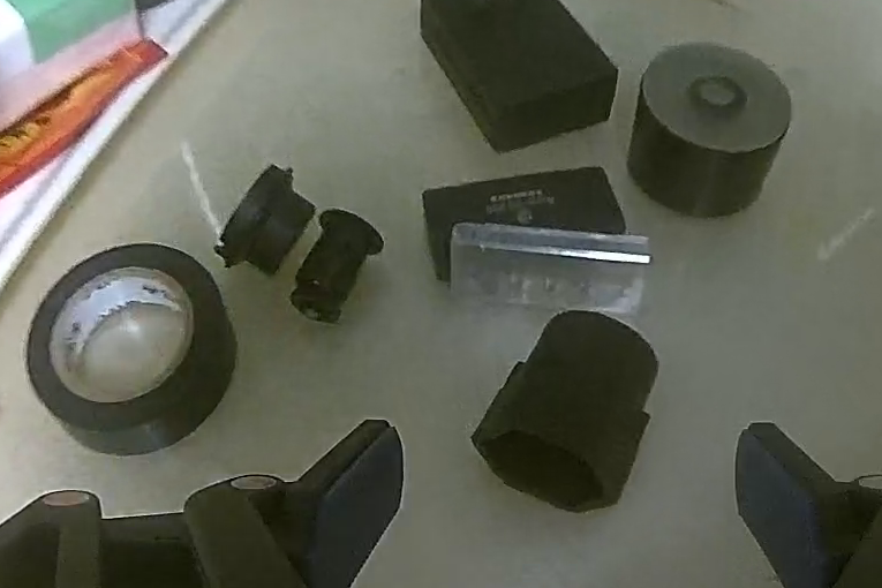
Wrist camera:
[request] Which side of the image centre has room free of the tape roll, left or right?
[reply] Right
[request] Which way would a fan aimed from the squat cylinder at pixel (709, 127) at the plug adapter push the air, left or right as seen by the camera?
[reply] Left
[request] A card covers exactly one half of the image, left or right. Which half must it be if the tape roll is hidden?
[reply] Left
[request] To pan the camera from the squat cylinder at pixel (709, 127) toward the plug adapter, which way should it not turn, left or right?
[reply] Right
